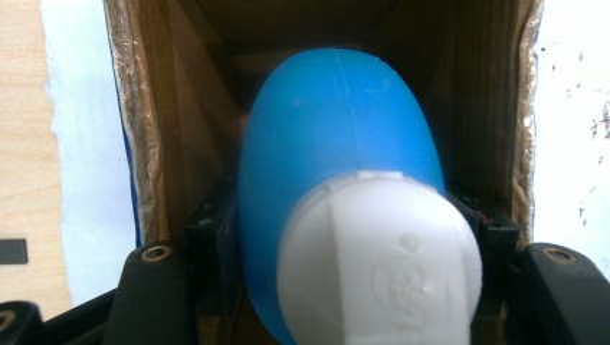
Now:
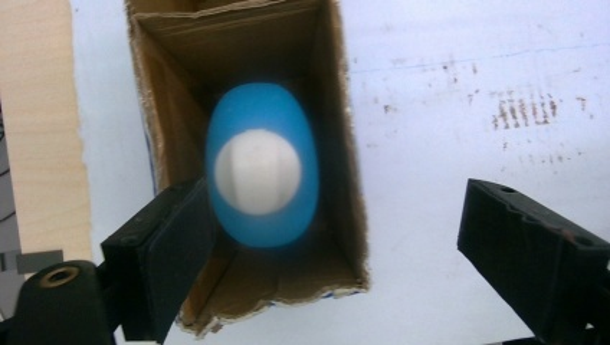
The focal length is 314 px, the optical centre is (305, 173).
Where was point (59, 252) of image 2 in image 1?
[22, 241]
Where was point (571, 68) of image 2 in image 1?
out of view
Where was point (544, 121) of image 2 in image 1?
out of view
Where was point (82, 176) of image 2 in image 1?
[53, 147]
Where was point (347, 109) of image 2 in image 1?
[523, 121]
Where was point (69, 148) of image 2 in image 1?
[36, 110]
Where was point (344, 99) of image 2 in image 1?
[520, 100]
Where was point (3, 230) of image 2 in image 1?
out of view
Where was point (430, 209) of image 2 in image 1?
hidden
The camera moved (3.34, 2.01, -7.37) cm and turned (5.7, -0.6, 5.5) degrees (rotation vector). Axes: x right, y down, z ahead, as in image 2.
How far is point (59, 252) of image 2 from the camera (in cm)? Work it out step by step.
Same point in image 1: (22, 241)
Lens distortion: small
With the camera's turn undone = (22, 241) rotated by (-5.7, 0.6, -5.5) degrees = (29, 301)
Parallax in y = 301 - 252 = 49 px
Pixels from centre = 301 - 173 = 128 px
Depth = (focal length · move down - pixels from centre · move ahead) / parallax = (314 · 2.01 - 128 · (-7.37)) / 49 = (631.14 - (-943.36)) / 49 = 1574.5 / 49 = 32.1 cm
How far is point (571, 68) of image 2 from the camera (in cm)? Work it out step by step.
Same point in image 1: out of view, so can't triangulate
Depth ≈ 33.0 cm
